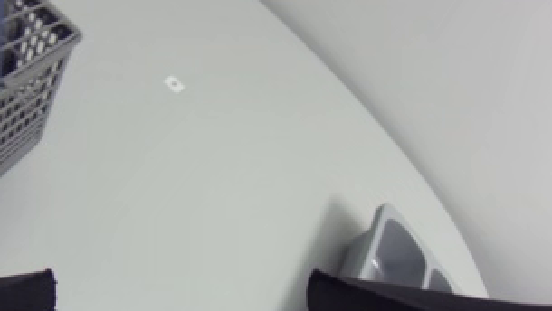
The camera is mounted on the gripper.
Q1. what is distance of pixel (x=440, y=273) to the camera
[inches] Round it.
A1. About 17 inches.

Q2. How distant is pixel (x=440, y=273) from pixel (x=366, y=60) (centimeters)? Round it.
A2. About 32 centimeters.

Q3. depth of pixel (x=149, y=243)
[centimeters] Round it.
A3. About 29 centimeters.

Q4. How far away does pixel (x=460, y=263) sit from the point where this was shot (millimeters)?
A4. About 586 millimeters.

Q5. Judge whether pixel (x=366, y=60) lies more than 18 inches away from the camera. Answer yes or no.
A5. Yes.

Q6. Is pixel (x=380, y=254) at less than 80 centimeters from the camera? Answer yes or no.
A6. Yes.

